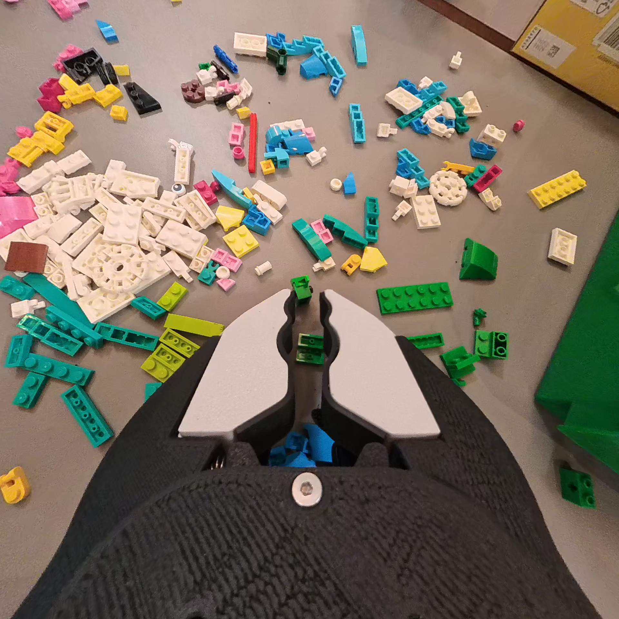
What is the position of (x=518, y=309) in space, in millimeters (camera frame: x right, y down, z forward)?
(140, 0, 174)

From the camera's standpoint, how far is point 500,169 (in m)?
0.190

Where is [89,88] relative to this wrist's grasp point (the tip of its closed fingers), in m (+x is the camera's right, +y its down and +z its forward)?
(-0.147, -0.140, 0.029)

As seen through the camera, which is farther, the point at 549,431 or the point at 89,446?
the point at 549,431

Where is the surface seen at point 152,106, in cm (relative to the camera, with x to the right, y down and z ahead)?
(-10.7, -13.8, 17.7)

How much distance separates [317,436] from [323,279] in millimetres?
90

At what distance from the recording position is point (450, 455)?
5.9cm

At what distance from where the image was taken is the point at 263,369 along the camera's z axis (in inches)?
3.20

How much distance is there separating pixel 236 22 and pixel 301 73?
0.235 ft

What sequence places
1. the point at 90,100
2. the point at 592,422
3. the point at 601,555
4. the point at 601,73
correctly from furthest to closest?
the point at 601,73
the point at 90,100
the point at 601,555
the point at 592,422

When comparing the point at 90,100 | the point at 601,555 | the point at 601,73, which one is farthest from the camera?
the point at 601,73

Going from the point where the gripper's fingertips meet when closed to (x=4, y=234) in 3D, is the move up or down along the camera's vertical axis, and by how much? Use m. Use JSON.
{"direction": "up", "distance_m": 0.034}

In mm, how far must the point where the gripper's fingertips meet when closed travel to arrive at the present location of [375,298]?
47

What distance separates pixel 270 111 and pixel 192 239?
119mm

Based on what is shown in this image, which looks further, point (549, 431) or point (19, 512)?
point (549, 431)

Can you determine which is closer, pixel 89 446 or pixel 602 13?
pixel 89 446

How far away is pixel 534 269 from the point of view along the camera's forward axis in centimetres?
18.3

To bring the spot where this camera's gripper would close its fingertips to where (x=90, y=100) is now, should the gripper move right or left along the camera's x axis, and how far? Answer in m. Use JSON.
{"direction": "left", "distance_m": 0.148}

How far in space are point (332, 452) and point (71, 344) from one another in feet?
0.487

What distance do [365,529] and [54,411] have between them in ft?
0.535

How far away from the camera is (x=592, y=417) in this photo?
0.120m

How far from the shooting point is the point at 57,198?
147 mm

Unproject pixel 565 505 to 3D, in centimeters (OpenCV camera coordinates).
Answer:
(14.4, 11.0, 14.6)

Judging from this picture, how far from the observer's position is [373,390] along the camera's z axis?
75mm

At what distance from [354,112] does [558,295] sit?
0.638ft

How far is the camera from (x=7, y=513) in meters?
0.119

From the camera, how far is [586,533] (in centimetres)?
14.4
